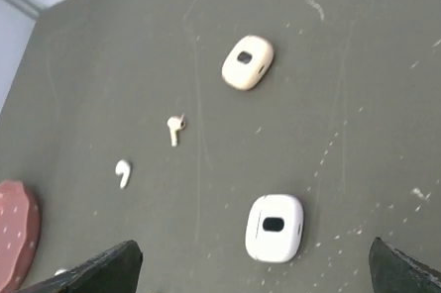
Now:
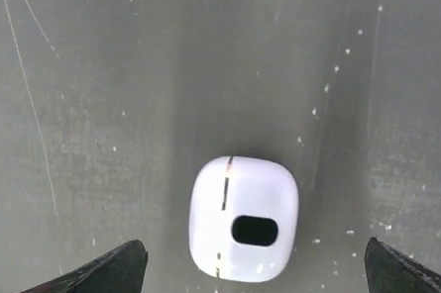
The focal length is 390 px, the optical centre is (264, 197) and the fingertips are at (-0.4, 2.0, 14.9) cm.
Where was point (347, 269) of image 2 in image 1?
[337, 262]
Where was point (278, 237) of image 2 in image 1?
[284, 227]
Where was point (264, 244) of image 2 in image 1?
[276, 232]
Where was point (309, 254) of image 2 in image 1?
[313, 253]
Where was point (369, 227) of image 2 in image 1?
[347, 233]
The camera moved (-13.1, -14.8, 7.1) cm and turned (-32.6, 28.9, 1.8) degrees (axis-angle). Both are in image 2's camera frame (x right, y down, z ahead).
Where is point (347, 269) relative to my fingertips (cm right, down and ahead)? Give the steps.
Same point in image 1: (337, 262)
Lens distortion: small
With the camera's turn undone = (337, 262) rotated by (32.6, -28.9, -1.8) degrees = (125, 24)
Shift in y = 24 − 269 = -245 px
Pixels from centre = 24 − 197 = -173 px
Depth = (focal length × move down − pixels from centre × move ahead) ÷ shift = (390 × (-14.8) − (-173) × 7.1) ÷ (-245) = (-5772 − (-1228.3)) ÷ (-245) = -4543.7 ÷ (-245) = 18.5 cm
Right of the camera = (x − centre x) × depth ÷ focal length = (347 − 264) × 18.5 ÷ 390 = 3.9 cm
Down from the camera = (y − centre y) × depth ÷ focal length = (269 − 197) × 18.5 ÷ 390 = 3.4 cm
Offset = (right, down, depth) − fingertips = (3.9, 3.4, 18.5) − (-0.4, 2.0, 14.9) = (4.3, 1.4, 3.6) cm
Would the fingertips close on that exact spot? no
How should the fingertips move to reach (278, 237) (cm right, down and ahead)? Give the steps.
Same point in image 1: (284, 227)
Lens distortion: small
With the camera's turn undone = (284, 227) rotated by (32.6, -28.9, -1.8) degrees = (52, -27)
Shift in y = -27 − 237 = -264 px
Pixels from centre = -27 − 197 = -224 px
Depth = (focal length × move down − pixels from centre × move ahead) ÷ shift = (390 × (-14.8) − (-224) × 7.1) ÷ (-264) = (-5772 − (-1590.4)) ÷ (-264) = -4181.6 ÷ (-264) = 15.8 cm
Right of the camera = (x − centre x) × depth ÷ focal length = (278 − 264) × 15.8 ÷ 390 = 0.6 cm
Down from the camera = (y − centre y) × depth ÷ focal length = (237 − 197) × 15.8 ÷ 390 = 1.6 cm
Offset = (right, down, depth) − fingertips = (0.6, 1.6, 15.8) − (-0.4, 2.0, 14.9) = (1.0, -0.4, 0.9) cm
Would the fingertips close on that exact spot? maybe
